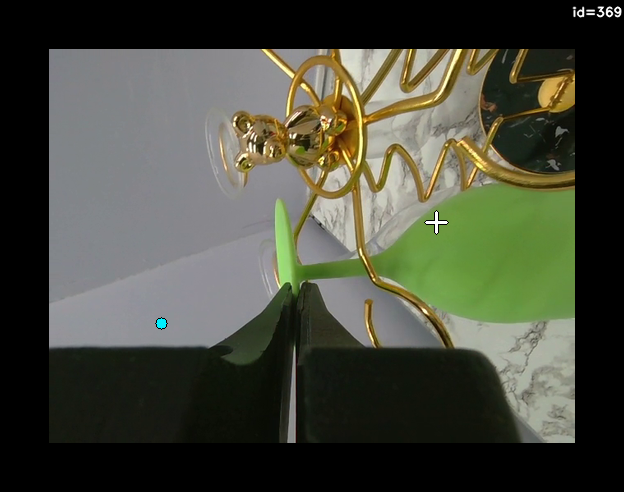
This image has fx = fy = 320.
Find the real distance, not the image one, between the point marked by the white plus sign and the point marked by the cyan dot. The estimated distance from the point marked by the cyan dot to the point marked by the white plus sign is 53.0 centimetres.
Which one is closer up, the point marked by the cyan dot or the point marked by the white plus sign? Comparing how far the point marked by the cyan dot and the point marked by the white plus sign are from the camera, the nearer is the point marked by the white plus sign.
